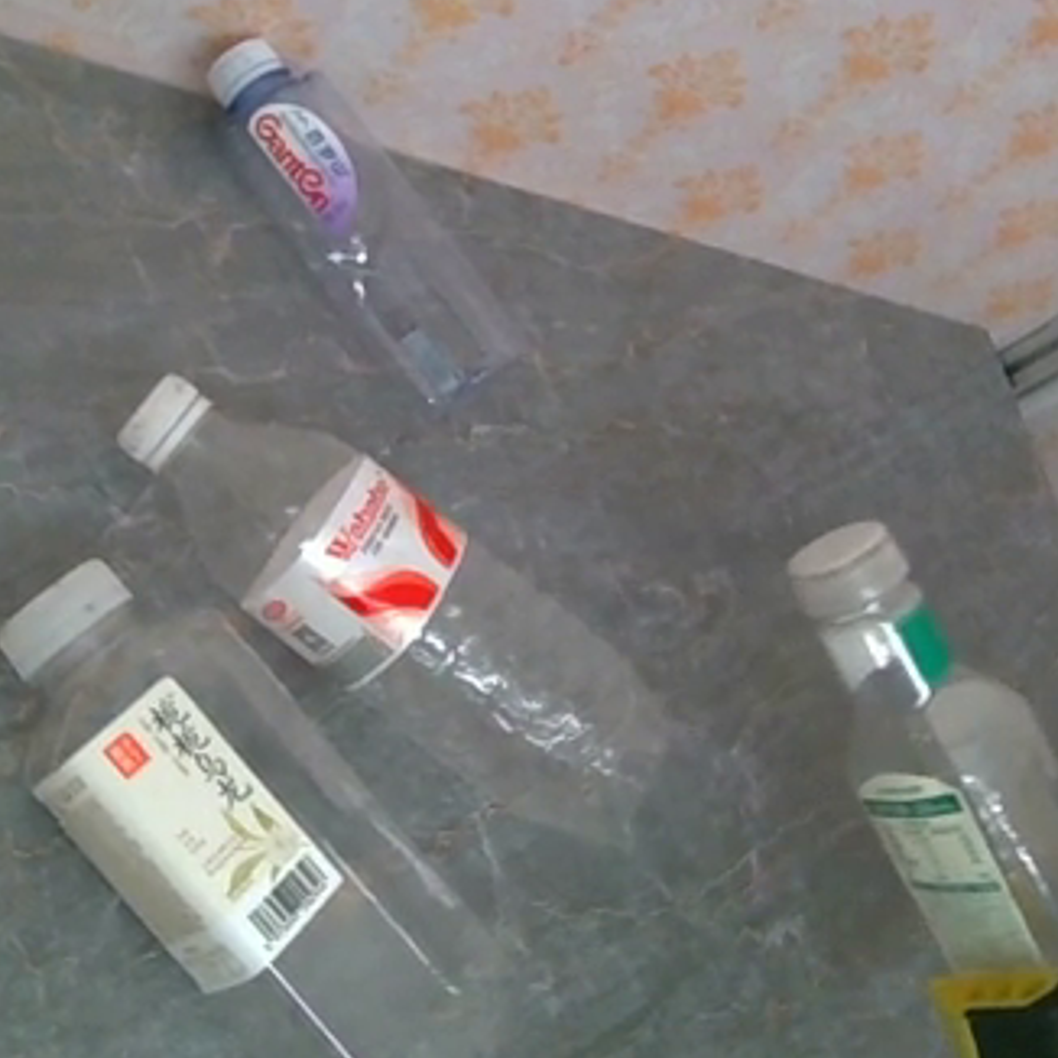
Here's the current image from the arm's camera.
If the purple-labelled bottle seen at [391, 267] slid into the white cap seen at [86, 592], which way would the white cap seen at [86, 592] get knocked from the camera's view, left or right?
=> left
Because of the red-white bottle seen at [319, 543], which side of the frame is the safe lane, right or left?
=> right
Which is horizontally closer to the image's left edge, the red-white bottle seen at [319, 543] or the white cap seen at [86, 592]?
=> the white cap
